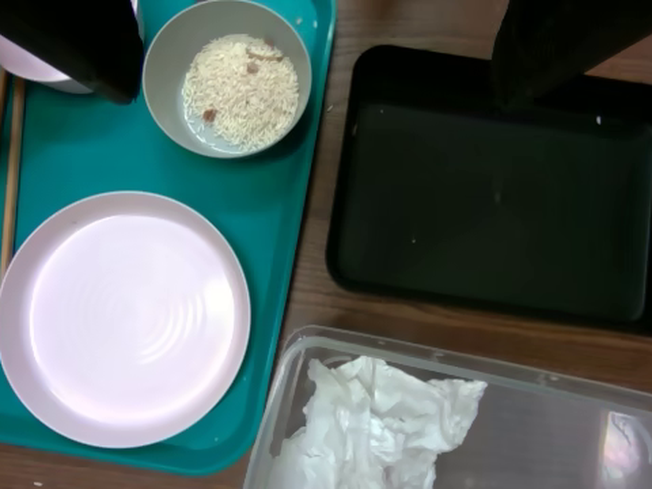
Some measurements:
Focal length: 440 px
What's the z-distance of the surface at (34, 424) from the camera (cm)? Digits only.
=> 32.4
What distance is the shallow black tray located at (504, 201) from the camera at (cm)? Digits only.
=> 35.6
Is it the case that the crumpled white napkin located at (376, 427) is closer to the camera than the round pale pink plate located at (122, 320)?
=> Yes
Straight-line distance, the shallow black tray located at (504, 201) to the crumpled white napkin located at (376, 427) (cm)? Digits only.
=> 20.1
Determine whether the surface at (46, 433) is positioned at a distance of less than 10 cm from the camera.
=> No
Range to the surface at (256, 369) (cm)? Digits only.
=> 33.5
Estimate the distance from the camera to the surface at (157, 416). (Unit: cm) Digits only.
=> 31.9
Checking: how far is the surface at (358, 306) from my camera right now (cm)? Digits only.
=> 34.7
